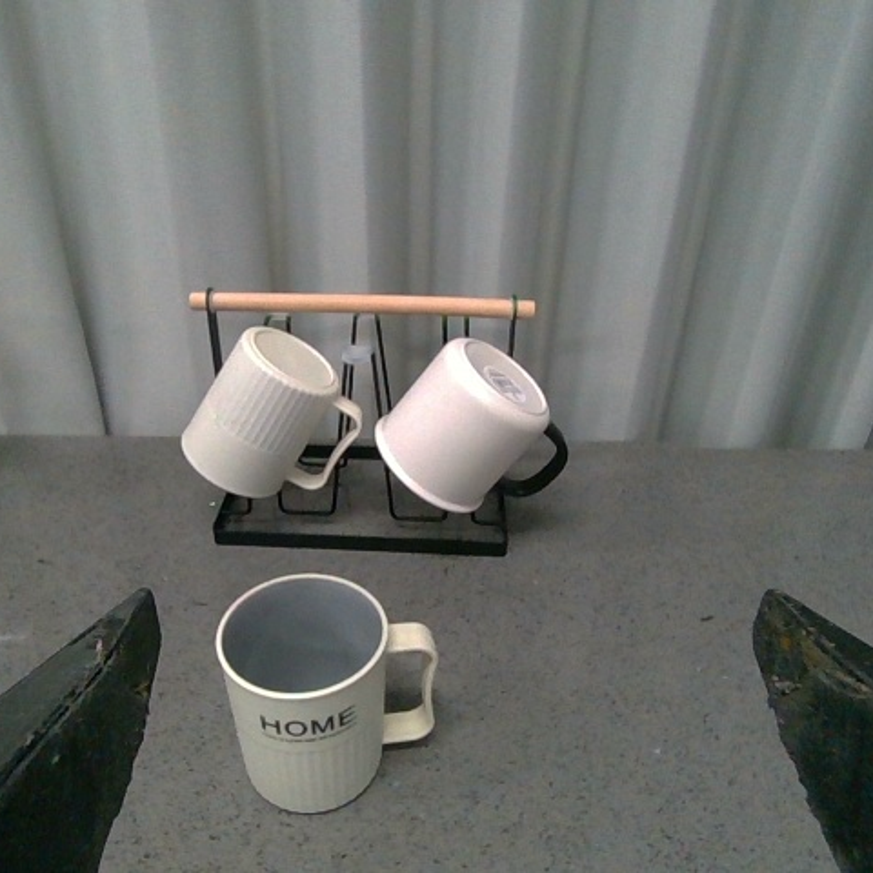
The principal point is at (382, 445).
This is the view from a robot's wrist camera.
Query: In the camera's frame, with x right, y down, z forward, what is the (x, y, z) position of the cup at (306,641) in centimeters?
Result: [-4.3, 11.1, 40.9]
